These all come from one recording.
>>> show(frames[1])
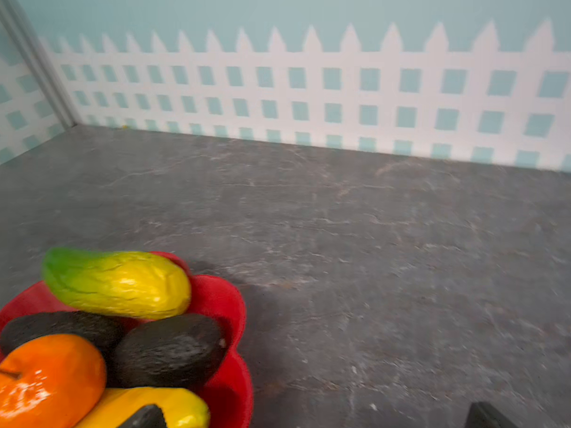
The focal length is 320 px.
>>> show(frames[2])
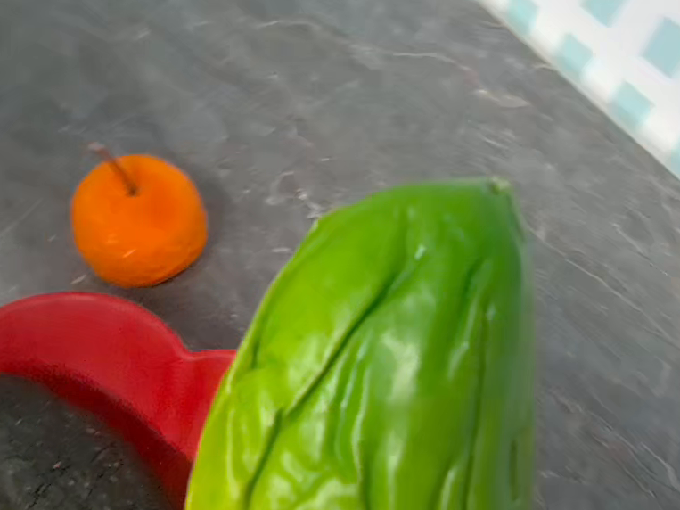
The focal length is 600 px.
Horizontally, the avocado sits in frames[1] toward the left.
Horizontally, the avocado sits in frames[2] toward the left.
